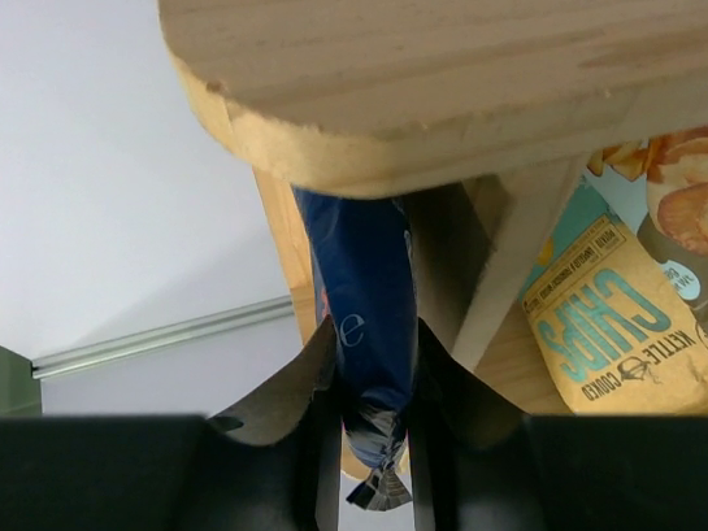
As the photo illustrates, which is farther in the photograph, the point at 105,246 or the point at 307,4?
the point at 105,246

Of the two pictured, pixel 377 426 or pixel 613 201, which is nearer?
pixel 377 426

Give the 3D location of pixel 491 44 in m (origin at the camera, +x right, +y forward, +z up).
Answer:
(0.022, 0.079, 0.035)

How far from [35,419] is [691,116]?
0.100 m

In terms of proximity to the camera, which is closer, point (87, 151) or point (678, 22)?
point (678, 22)

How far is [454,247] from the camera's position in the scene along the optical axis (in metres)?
0.126

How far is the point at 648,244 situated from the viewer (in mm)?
245

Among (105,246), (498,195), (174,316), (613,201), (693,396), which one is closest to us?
(498,195)

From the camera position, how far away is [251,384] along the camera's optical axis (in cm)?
89.9

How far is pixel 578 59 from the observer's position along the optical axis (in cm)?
7.7

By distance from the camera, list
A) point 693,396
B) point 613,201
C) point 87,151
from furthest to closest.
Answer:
point 87,151 > point 693,396 > point 613,201

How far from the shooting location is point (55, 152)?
20.07 inches

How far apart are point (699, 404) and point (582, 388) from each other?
82mm

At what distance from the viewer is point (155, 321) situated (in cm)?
88.0

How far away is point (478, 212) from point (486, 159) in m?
0.029

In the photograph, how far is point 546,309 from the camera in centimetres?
38.4

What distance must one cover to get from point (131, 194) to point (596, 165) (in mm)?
509

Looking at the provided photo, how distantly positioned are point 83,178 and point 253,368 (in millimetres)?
467

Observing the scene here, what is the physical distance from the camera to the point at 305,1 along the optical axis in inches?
3.34

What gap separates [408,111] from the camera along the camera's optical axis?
0.072m

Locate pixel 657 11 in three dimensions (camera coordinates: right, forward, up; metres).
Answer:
(0.051, 0.082, 0.043)

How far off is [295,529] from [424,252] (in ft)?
0.320

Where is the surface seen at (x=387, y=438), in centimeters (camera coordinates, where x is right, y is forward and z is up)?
(0.7, 10.6, -3.6)
